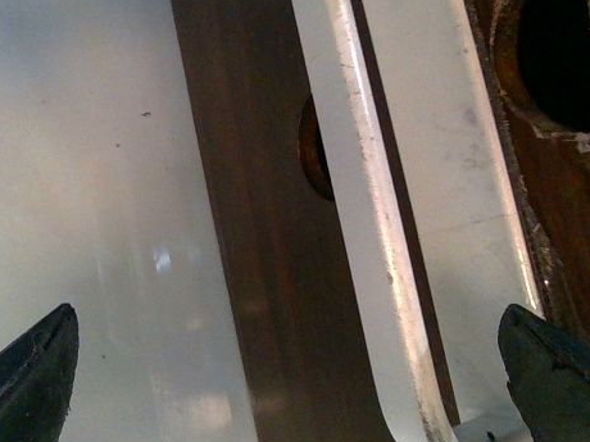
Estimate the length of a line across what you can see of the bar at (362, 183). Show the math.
Actual size ≈ 1.4 cm
Endpoints: (334, 190), (391, 176)
Apparent size = √((391 − 334)² + (190 − 176)²) = 59 px
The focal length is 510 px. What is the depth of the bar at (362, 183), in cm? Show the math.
Depth = focal length × actual size ÷ apparent size = 510 × 1.4 ÷ 59 = 12.1 cm
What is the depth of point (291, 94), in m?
0.176
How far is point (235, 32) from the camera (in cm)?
21.2
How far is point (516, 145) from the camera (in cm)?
11.5
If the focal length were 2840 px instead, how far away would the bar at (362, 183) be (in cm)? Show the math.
Depth = focal length × actual size ÷ apparent size = 2840 × 1.4 ÷ 59 = 67.4 cm
